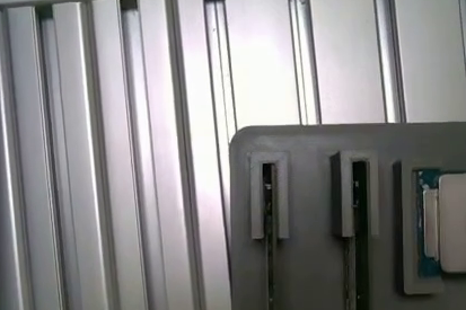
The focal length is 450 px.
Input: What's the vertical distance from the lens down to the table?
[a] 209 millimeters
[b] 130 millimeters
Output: [a] 209 millimeters
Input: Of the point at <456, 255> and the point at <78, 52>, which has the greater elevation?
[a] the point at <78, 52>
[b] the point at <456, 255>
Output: [b] the point at <456, 255>
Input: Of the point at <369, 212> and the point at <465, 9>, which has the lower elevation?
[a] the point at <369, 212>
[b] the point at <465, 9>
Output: [b] the point at <465, 9>
